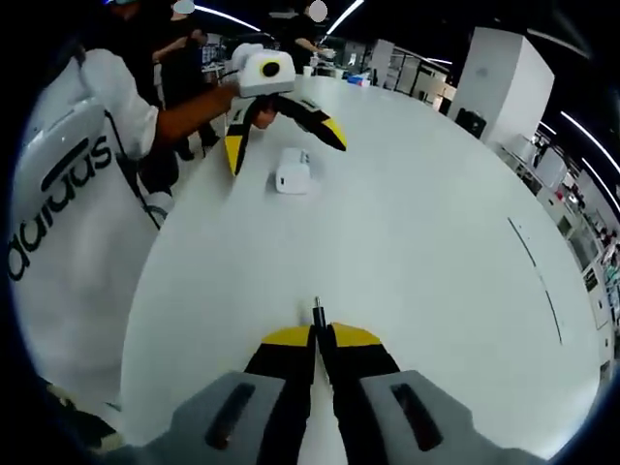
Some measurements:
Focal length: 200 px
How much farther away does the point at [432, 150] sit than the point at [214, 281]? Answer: 28.0 cm
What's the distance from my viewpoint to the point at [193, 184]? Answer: 21.1 cm
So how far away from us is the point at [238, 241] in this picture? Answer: 17.0 cm
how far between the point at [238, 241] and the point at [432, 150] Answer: 48.2 cm
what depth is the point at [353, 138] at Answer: 36.3 cm
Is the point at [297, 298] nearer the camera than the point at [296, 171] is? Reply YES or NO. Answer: YES
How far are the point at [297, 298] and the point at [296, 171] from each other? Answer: 12.6 cm
